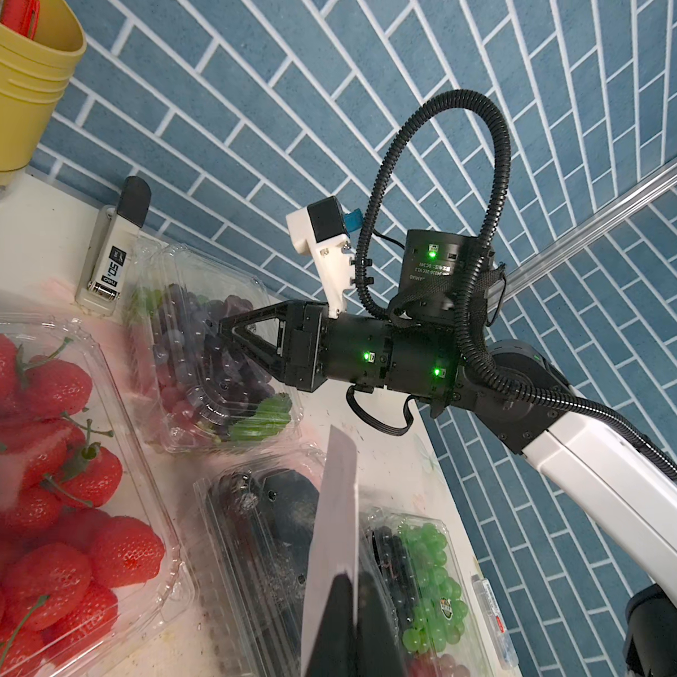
With respect to the fingers, the ribbed black conduit is located on the right.
The approach-axis offset between the TCP and the ribbed black conduit is 0.15 m.
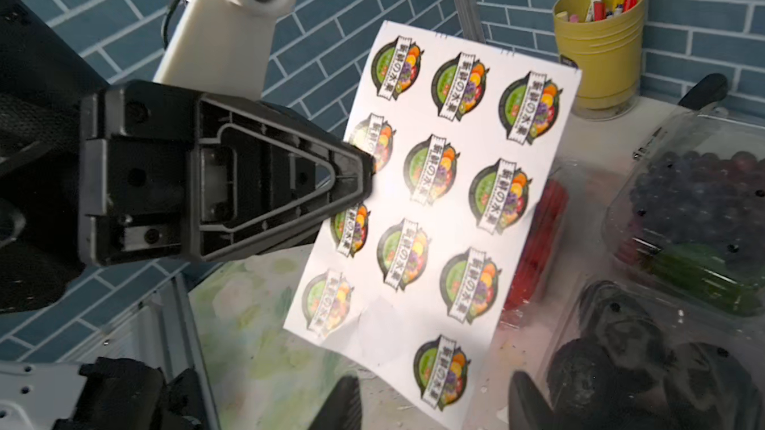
With respect to the fingers, the sticker sheet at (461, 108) is located on the right.
The approach-axis offset between the TCP and the sticker sheet is 0.07 m.
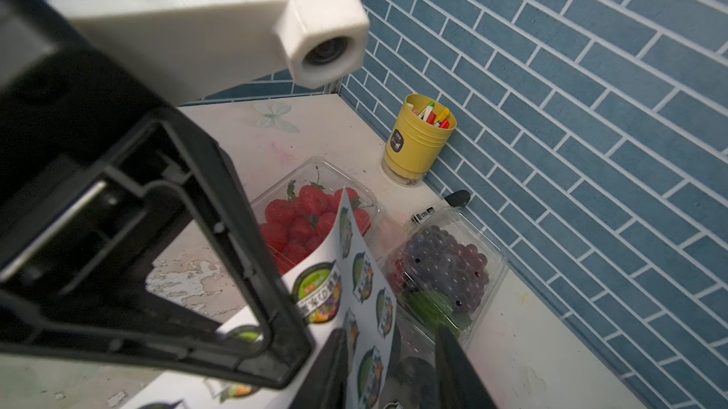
With respect to the fingers, the strawberry box at (294, 208) is located on the left.
The approach-axis offset between the TCP and the strawberry box at (294, 208) is 0.29 m.
